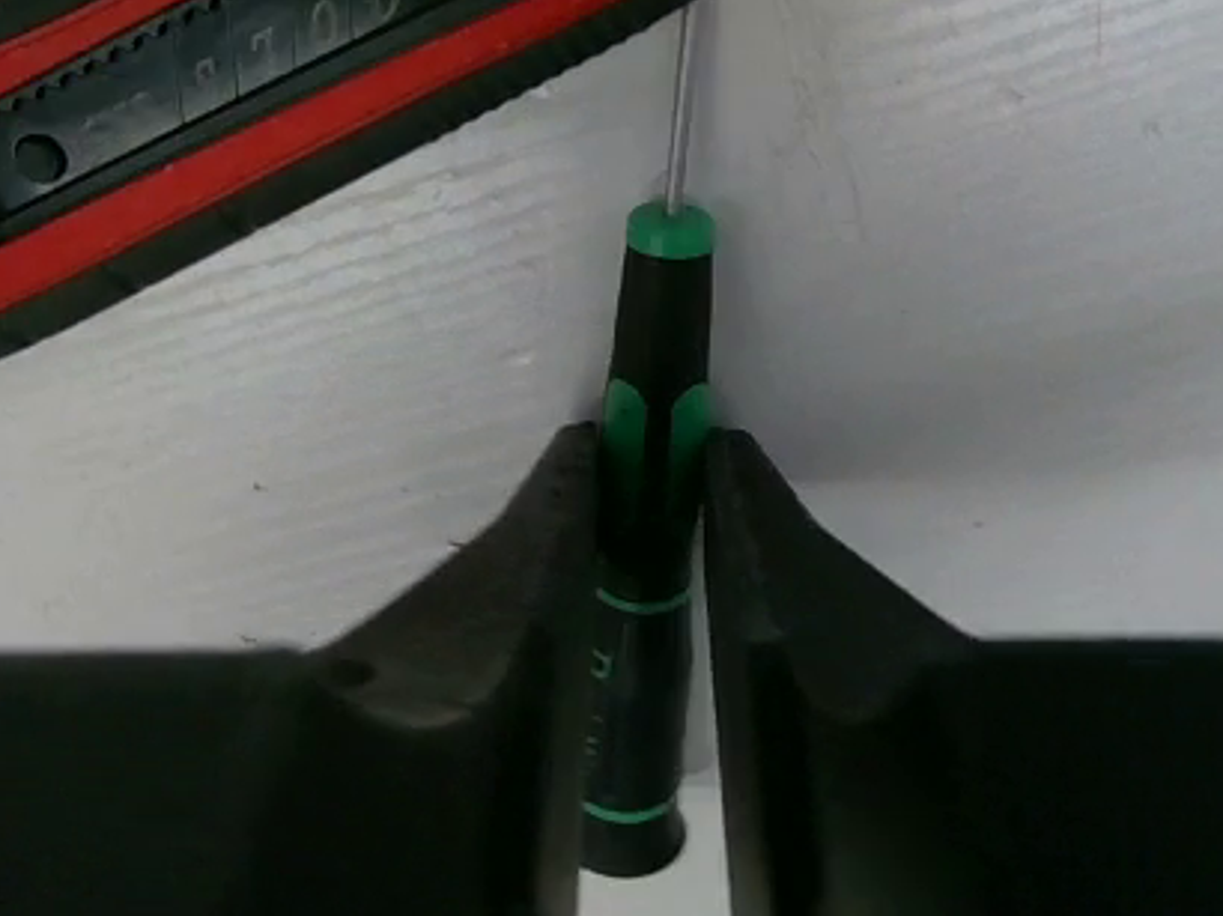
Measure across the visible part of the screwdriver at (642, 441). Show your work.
True span ≈ 1.2 cm
Endpoints: (600, 439), (701, 444)
Apparent span = √((701 - 600)² + (444 - 439)²) = 101 px
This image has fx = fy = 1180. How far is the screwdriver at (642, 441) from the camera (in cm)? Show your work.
Distance = focal length · true span / apparent span = 1180 · 1.2 / 101 = 14.0 cm
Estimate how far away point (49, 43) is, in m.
0.114
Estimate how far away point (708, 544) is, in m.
0.128
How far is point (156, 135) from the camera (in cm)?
11.8
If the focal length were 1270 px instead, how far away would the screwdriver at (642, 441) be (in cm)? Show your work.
Distance = focal length · true span / apparent span = 1270 · 1.2 / 101 = 15.1 cm
